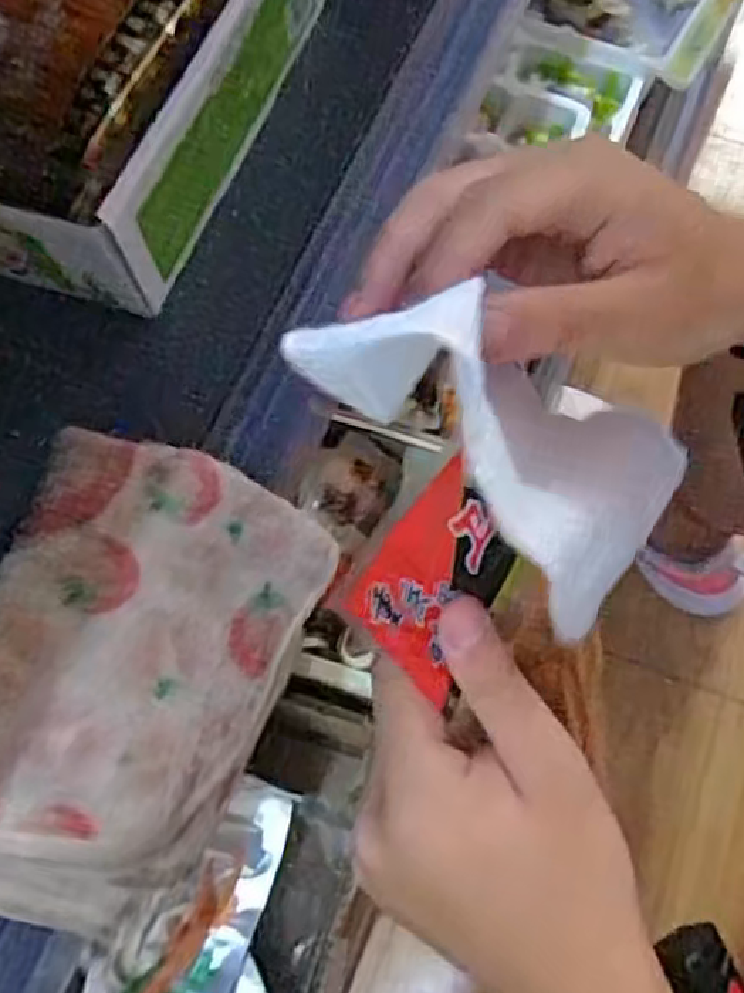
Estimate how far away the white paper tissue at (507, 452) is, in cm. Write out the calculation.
Edges: (286, 334), (587, 637)
Physical size ≈ 11.6 cm
Size in the image = √((587 - 286)² + (637 - 334)²) = 427 px
Focal length ≈ 960 px
Distance = focal length · physical size / size in the image = 960 · 11.6 / 427 = 26.1 cm
